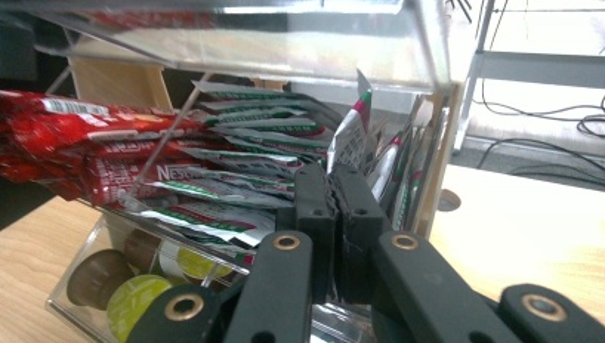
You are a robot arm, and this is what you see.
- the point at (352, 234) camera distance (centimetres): 7.9
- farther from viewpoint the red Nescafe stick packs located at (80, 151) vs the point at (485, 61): point at (485, 61)
